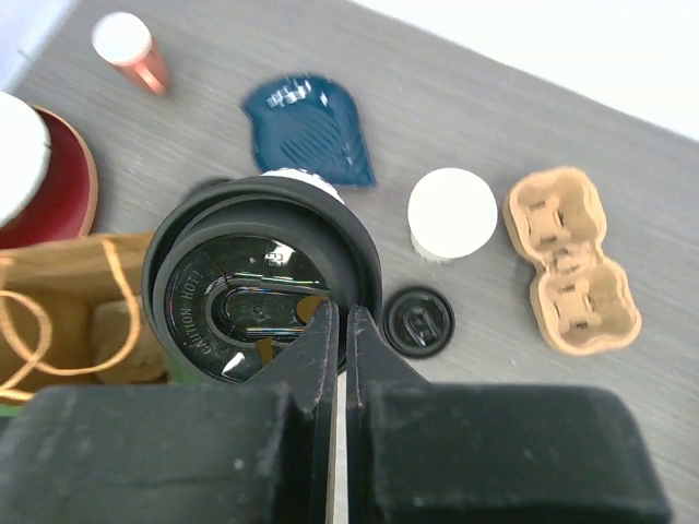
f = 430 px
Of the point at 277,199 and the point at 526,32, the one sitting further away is the point at 526,32.
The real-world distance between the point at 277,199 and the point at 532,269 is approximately 0.478 m.
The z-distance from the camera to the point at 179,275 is 0.143 m.
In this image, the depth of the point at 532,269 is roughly 0.546 m.
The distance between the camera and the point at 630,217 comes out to 0.556 m.
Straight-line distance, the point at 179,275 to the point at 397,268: 0.427 m.
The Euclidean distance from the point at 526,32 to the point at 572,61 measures 0.077 m.
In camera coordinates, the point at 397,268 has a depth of 0.554 m.
